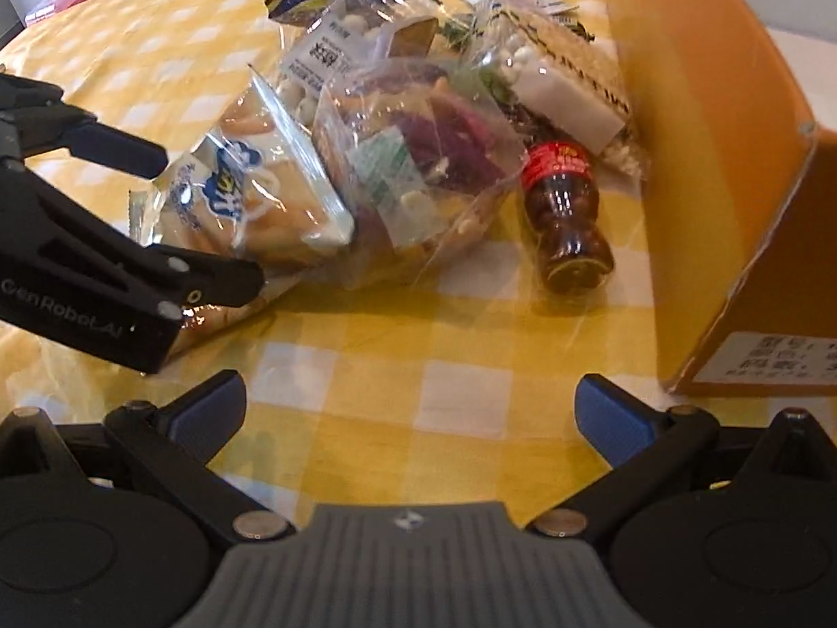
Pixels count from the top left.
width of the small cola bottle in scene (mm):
27
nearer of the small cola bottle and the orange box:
orange box
